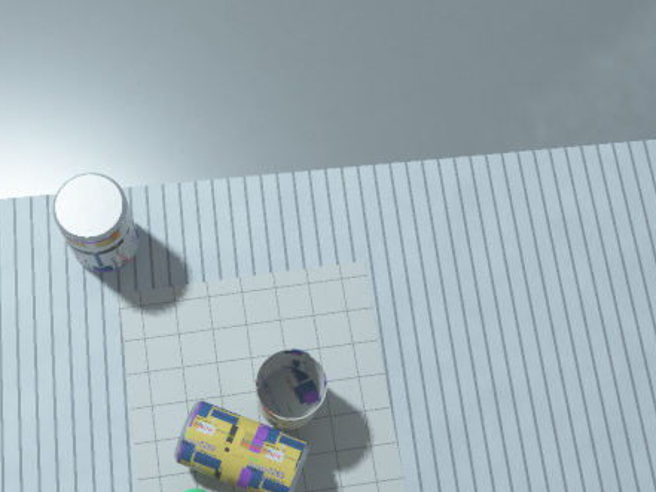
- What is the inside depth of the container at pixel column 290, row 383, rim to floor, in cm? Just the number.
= 7.7
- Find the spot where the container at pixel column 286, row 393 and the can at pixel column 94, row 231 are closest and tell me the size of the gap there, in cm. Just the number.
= 19.2
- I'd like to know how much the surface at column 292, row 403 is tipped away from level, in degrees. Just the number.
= 0
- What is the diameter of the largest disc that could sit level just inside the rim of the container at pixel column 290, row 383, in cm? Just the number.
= 6.7
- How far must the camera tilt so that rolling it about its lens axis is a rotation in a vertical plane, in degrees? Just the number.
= 71
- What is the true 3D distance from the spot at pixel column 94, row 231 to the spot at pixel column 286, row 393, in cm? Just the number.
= 26.1
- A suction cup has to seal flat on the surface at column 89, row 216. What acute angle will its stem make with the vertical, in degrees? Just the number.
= 0
